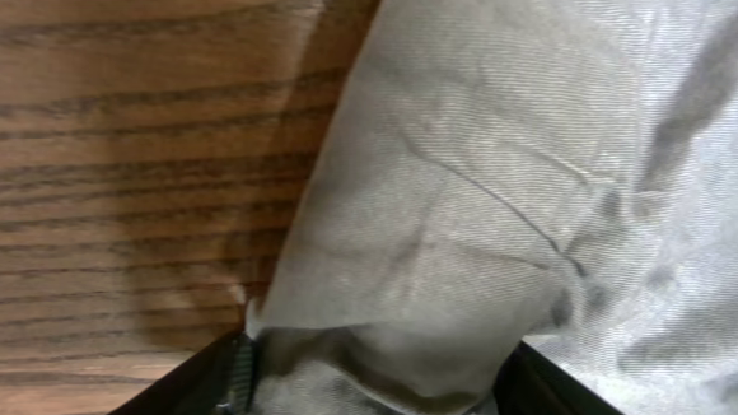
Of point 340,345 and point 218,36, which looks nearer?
point 218,36

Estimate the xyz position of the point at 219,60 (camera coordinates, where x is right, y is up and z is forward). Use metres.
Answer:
(-0.028, 0.027, 0.076)

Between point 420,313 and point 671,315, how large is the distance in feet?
0.231

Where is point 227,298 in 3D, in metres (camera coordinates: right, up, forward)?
(-0.032, -0.020, 0.093)

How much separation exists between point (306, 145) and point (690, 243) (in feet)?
0.319

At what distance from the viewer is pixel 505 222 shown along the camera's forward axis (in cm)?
9.3

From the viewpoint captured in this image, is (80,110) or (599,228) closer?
(80,110)

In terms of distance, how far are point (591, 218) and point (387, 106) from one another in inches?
2.18

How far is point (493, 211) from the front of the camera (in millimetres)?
92

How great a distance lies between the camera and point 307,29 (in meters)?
0.077

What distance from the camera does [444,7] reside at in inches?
3.04

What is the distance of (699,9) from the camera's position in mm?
83

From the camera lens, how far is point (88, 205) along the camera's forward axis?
81mm

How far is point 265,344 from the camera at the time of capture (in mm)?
96

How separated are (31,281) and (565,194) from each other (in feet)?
0.377

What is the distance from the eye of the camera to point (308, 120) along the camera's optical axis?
83 millimetres

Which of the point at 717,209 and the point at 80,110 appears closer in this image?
the point at 80,110

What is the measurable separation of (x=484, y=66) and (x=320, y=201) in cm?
4.3

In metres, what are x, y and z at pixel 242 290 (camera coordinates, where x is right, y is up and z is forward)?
(-0.028, -0.019, 0.093)

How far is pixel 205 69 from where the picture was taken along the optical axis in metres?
0.077
